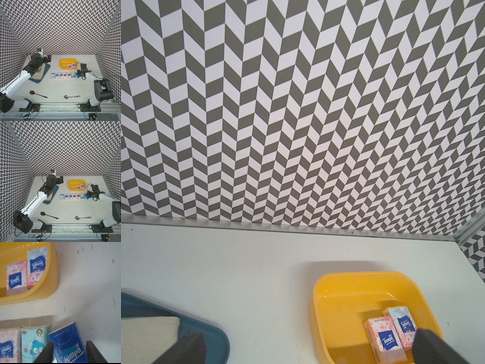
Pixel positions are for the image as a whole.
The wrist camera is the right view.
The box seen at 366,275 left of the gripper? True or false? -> False
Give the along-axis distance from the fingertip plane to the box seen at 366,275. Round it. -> 0.28 metres
